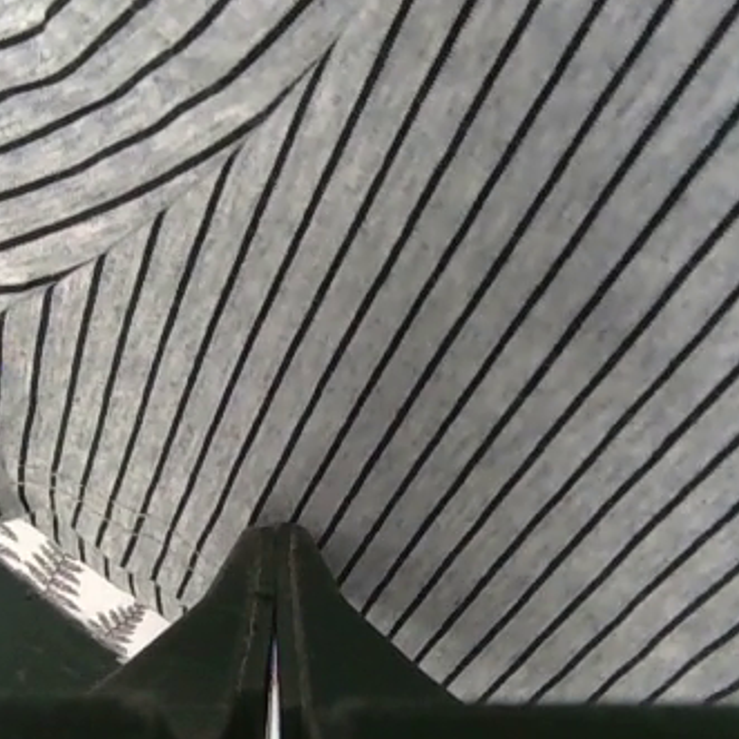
Operator: What about the striped fabric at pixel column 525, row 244, within 1 inch of the jaw tips? Format: JSON
Robot: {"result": false}
